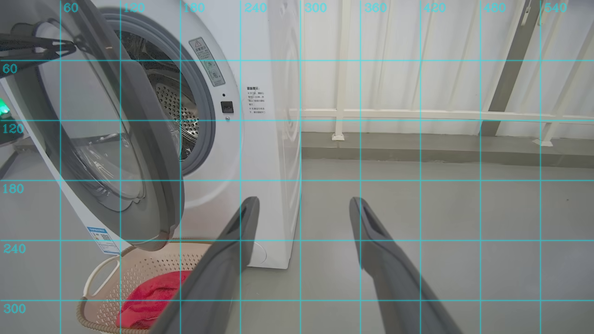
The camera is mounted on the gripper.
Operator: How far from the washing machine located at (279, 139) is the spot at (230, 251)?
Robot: approx. 16.3 inches
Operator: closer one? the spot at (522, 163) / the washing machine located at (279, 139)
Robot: the washing machine located at (279, 139)
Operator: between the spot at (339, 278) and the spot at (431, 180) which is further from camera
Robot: the spot at (431, 180)
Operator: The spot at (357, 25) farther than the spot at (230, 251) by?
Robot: approx. 44.0 inches
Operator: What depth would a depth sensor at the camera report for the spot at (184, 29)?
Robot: approx. 15.3 inches
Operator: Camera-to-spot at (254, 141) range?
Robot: approx. 18.1 inches
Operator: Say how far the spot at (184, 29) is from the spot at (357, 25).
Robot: approx. 44.0 inches
